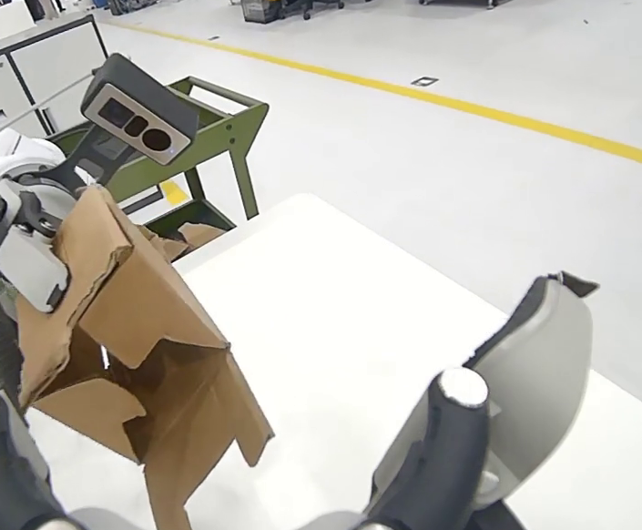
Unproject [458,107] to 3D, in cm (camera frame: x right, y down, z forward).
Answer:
(68.5, -80.1, 230.7)

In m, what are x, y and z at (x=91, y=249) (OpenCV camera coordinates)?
(-0.096, -0.006, 0.169)

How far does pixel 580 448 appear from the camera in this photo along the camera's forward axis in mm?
464

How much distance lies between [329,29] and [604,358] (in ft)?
11.095

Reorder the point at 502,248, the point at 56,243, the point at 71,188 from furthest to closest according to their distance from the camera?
the point at 502,248 → the point at 71,188 → the point at 56,243

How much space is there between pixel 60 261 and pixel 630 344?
139.7cm

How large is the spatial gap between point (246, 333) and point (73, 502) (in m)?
0.300

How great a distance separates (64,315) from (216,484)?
38.3 cm

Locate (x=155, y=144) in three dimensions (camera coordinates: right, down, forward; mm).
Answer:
(-107, -79, 267)

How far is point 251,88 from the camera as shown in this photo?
2950mm

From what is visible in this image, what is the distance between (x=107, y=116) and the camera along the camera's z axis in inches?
9.69

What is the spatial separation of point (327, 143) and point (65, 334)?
2177mm

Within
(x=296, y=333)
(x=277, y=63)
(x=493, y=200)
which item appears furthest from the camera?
(x=277, y=63)

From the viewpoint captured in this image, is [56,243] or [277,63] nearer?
[56,243]

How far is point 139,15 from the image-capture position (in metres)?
5.149

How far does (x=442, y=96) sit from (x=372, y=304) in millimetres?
2116

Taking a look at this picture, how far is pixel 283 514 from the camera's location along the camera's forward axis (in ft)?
1.474

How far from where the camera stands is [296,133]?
92.88 inches

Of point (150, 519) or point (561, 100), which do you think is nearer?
point (150, 519)

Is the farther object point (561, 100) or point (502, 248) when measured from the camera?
point (561, 100)

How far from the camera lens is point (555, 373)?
90 mm

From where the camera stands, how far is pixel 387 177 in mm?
1937

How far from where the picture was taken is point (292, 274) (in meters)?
0.694
